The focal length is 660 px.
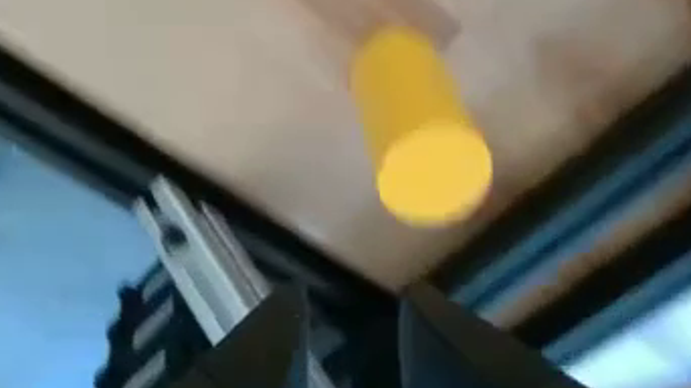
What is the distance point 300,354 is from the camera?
0.078m

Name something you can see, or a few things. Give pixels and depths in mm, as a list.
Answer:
- yellow cylinder (417, 130): 163 mm

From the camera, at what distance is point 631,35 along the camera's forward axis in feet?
0.725

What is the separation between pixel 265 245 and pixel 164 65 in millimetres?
79

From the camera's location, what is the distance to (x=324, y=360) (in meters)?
0.284

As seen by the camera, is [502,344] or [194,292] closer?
[502,344]

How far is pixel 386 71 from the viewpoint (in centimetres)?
19.1

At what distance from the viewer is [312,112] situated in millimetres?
225

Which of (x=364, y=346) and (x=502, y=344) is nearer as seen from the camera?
(x=502, y=344)

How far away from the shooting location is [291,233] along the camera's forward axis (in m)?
0.259

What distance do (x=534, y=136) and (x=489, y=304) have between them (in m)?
0.070

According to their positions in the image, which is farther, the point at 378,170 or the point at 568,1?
the point at 568,1

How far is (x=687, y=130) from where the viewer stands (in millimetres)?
221

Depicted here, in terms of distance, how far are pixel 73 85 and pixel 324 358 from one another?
15.3 cm

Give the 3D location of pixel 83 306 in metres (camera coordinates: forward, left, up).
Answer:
(1.319, 0.541, -0.232)

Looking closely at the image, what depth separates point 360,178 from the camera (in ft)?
0.804

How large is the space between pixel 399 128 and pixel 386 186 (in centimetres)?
1.5

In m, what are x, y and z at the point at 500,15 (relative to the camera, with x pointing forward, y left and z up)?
(0.211, -0.048, 0.056)
